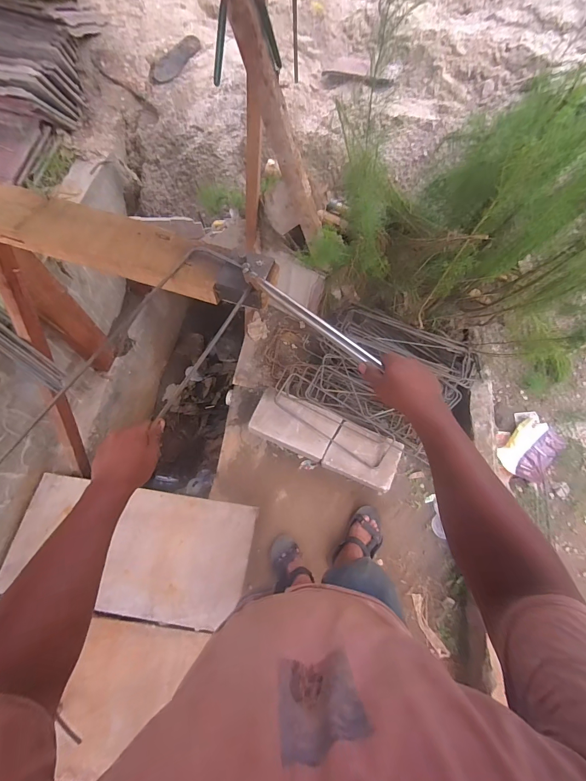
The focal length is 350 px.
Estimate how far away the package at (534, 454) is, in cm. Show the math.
Endpoints: (550, 426), (511, 475)
True size ≈ 25.9 cm
Apparent size = sqrt((550 - 511)^2 + (475 - 426)^2) = 63 px
Depth = focal length * true size / apparent size = 350 * 25.9 / 63 = 143.9 cm
